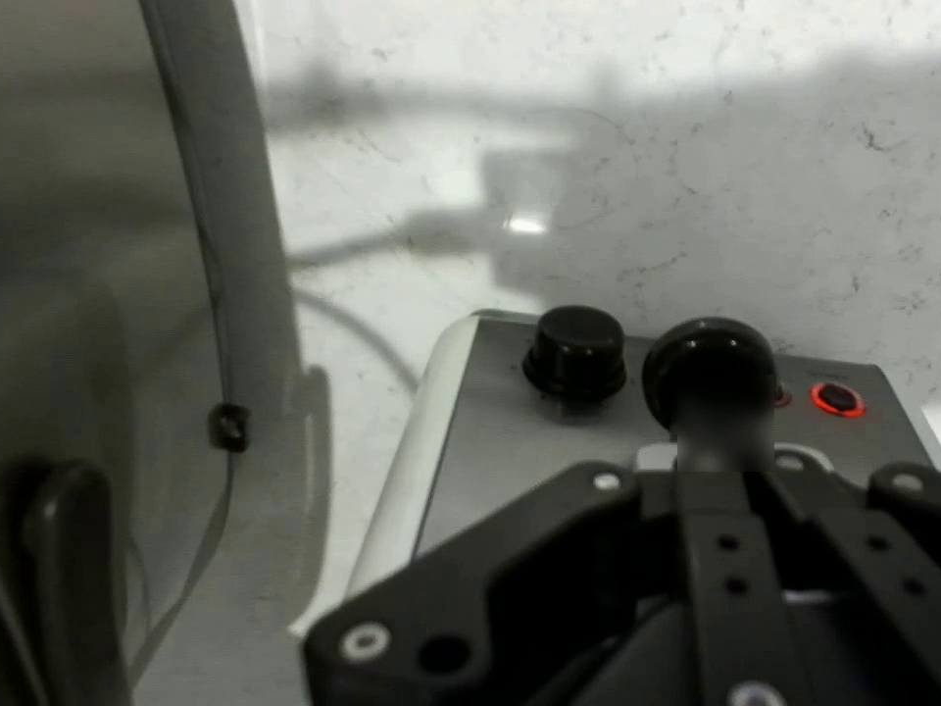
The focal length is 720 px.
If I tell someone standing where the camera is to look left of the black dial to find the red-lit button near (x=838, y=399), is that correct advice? No
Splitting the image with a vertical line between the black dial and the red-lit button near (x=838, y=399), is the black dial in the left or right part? Left
